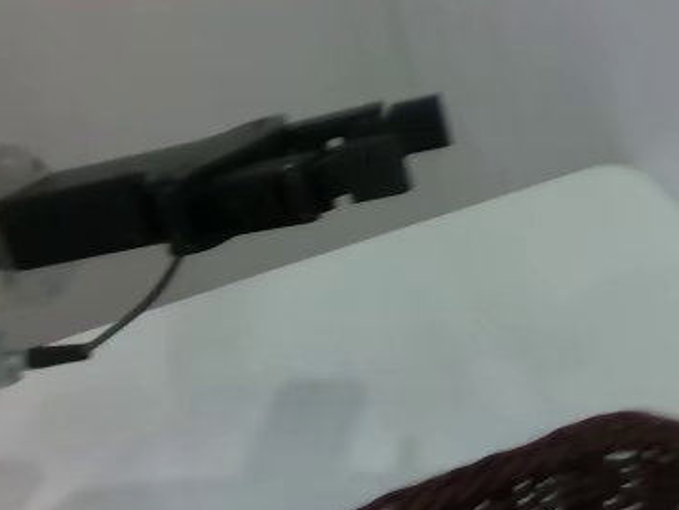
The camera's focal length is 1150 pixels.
Q1. Compute the norm of the vector from pixel (116, 392) to pixel (430, 341).
1) 1.7 in
2) 6.9 in
3) 13.6 in
4) 3.5 in
A1. 2) 6.9 in

Q2. Depth check: which is nearer the camera, pixel (234, 364) or pixel (94, 77)?
1) pixel (234, 364)
2) pixel (94, 77)
A2. 1) pixel (234, 364)

Q3. How far apart, point to point, are pixel (234, 364) and pixel (261, 8)?
1) 19.4 in
2) 29.4 in
A3. 1) 19.4 in

Q4. Is pixel (430, 341) at less than 33 in from the camera?
1) Yes
2) No
A4. 1) Yes

Q5. Would you say pixel (126, 425) lies more than 30 in from where the camera is?
1) No
2) Yes
A5. 1) No

Q6. Give me the range from the camera to pixel (116, 392).
1) 37.9 in
2) 17.0 in
3) 25.3 in
A6. 3) 25.3 in

Q7. Pixel (126, 425) is how far from pixel (94, 77)?
1) 10.0 in
2) 19.6 in
A7. 2) 19.6 in

Q8. Are the camera and pixel (261, 8) separated by more than 60 in?
1) Yes
2) No
A8. 2) No

